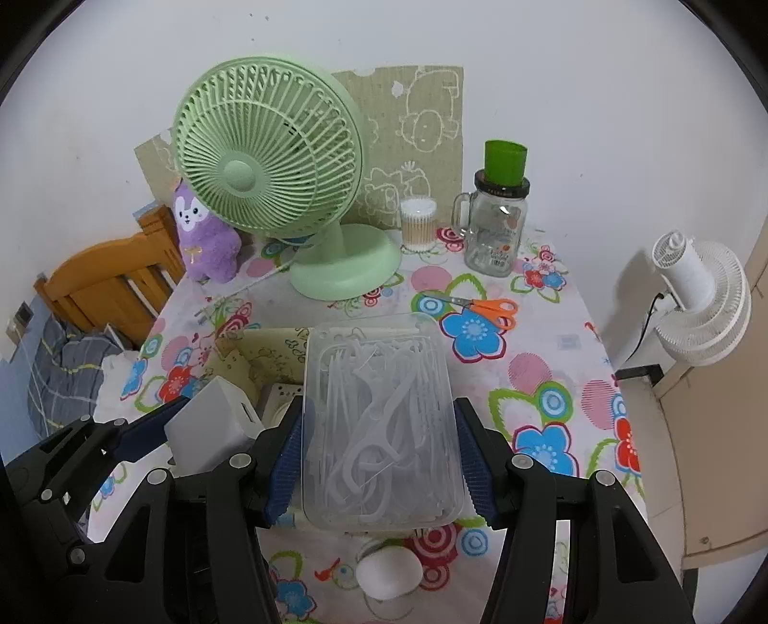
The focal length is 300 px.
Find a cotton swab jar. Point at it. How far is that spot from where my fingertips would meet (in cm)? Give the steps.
Where the fingertips would meet: at (384, 410), depth ≈ 12.9 cm
Cotton swab jar: at (417, 211), depth ≈ 41.0 cm
Ahead = object depth - fingertip depth = 41.0 - 12.9 = 28.1 cm
Right of the fingertips ≈ 5.1 cm
Down from the fingertips ≈ -20.9 cm
Total distance = √(ahead² + right² + down²) = √(28.1² + 5.1² + (-20.9)²) = 35.4 cm
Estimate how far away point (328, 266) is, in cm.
42.3
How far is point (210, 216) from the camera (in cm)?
40.1
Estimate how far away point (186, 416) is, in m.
0.118
